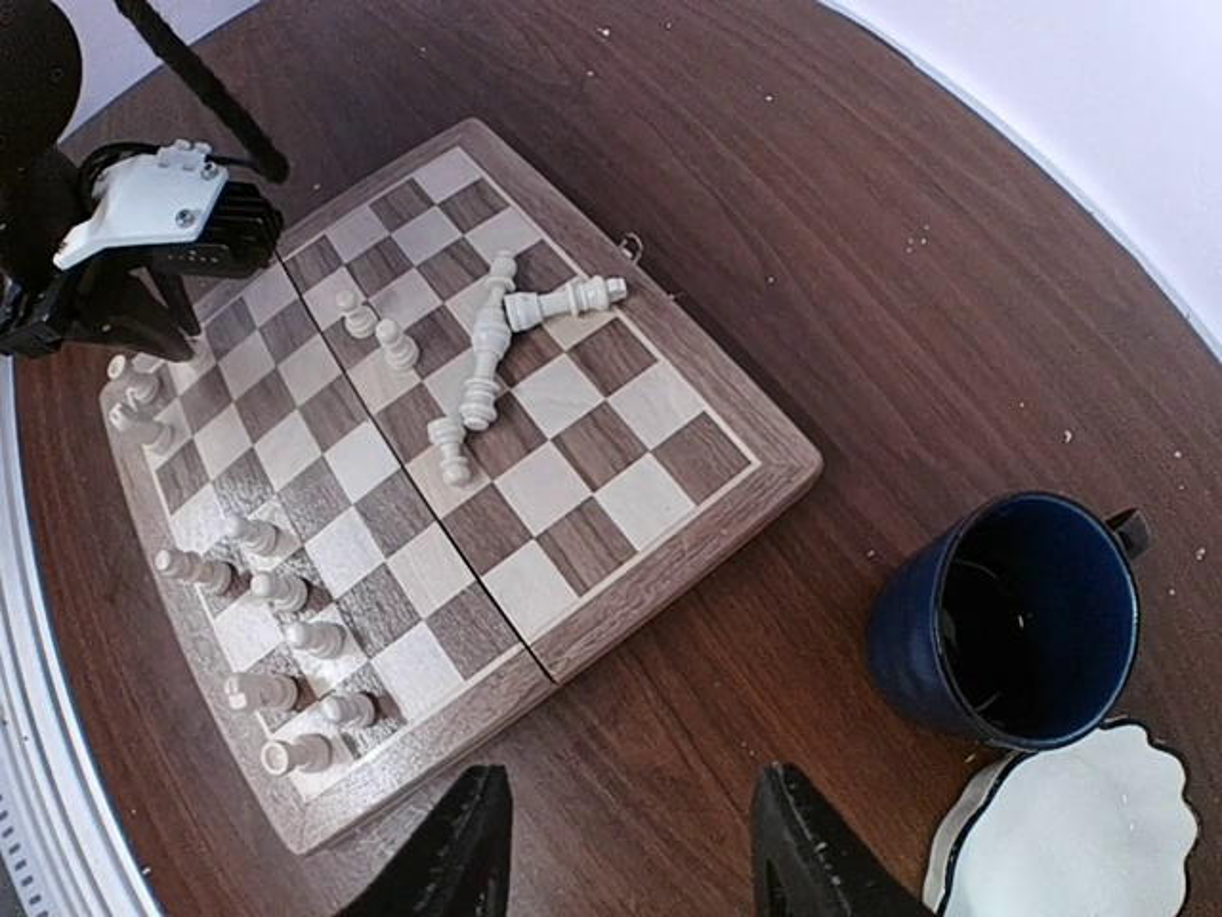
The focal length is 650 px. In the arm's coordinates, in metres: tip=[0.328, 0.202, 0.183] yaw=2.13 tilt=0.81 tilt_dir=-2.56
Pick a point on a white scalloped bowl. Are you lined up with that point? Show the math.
White scalloped bowl: pixel (1083, 830)
Going straight down, the gripper lands at: (645, 744)
Offset right in the image ≈ 0.199 m
Offset up in the image ≈ -0.067 m
Image right, in the arm's axes = (cos(yaw), sin(yaw)) = (cos(2.13), sin(2.13)) = (-0.531, 0.848)
Image up, in the arm's axes = (-sin(yaw), cos(yaw)) = (-0.848, -0.531)
Move = offset right × image right + offset up × image up = 0.199 × (-0.531, 0.848) + (-0.067) × (-0.848, -0.531) = (-0.049, 0.204) m
Goal = tip + move = (0.328, 0.202) + (-0.049, 0.204) = (0.279, 0.406) m
Distance to move = √((-0.049)² + 0.204²) = 0.210 m
Lined up (within 0.02 m)? 0.210 ≥ 0.02, so no
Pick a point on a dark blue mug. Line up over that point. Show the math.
Dark blue mug: pixel (1003, 629)
Going straight down, the gripper lands at: (645, 744)
Offset right in the image ≈ 0.160 m
Offset up in the image ≈ 0.035 m
Image right, in the arm's axes = (cos(yaw), sin(yaw)) = (cos(2.13), sin(2.13)) = (-0.531, 0.848)
Image up, in the arm's axes = (-sin(yaw), cos(yaw)) = (-0.848, -0.531)
Move = offset right × image right + offset up × image up = 0.160 × (-0.531, 0.848) + 0.035 × (-0.848, -0.531) = (-0.115, 0.117) m
Goal = tip + move = (0.328, 0.202) + (-0.115, 0.117) = (0.213, 0.319) m
Distance to move = √((-0.115)² + 0.117²) = 0.164 m
Already lined up (within 0.02 m)? 0.164 ≥ 0.02, so no
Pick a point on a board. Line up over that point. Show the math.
Board: pixel (634, 459)
Going straight down, the gripper lands at: (645, 744)
Offset right in the image ≈ -0.002 m
Offset up in the image ≈ 0.116 m
Image right, in the arm's axes = (cos(yaw), sin(yaw)) = (cos(2.13), sin(2.13)) = (-0.531, 0.848)
Image up, in the arm's axes = (-sin(yaw), cos(yaw)) = (-0.848, -0.531)
Move = offset right × image right + offset up × image up = -0.002 × (-0.531, 0.848) + 0.116 × (-0.848, -0.531) = (-0.097, -0.063) m
Goal = tip + move = (0.328, 0.202) + (-0.097, -0.063) = (0.231, 0.139) m
Distance to move = √((-0.097)² + (-0.063)²) = 0.116 m
Already lined up (within 0.02 m)? 0.116 ≥ 0.02, so no
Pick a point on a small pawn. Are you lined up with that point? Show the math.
Small pawn: pixel (358, 316)
Going straight down, the gripper lands at: (645, 744)
Offset right in the image ≈ -0.135 m
Offset up in the image ≈ 0.193 m
Image right, in the arm's axes = (cos(yaw), sin(yaw)) = (cos(2.13), sin(2.13)) = (-0.531, 0.848)
Image up, in the arm's axes = (-sin(yaw), cos(yaw)) = (-0.848, -0.531)
Move = offset right × image right + offset up × image up = -0.135 × (-0.531, 0.848) + 0.193 × (-0.848, -0.531) = (-0.092, -0.217) m
Goal = tip + move = (0.328, 0.202) + (-0.092, -0.217) = (0.236, -0.015) m
Distance to move = √((-0.092)² + (-0.217)²) = 0.236 m
Lined up (within 0.02 m)? 0.236 ≥ 0.02, so no
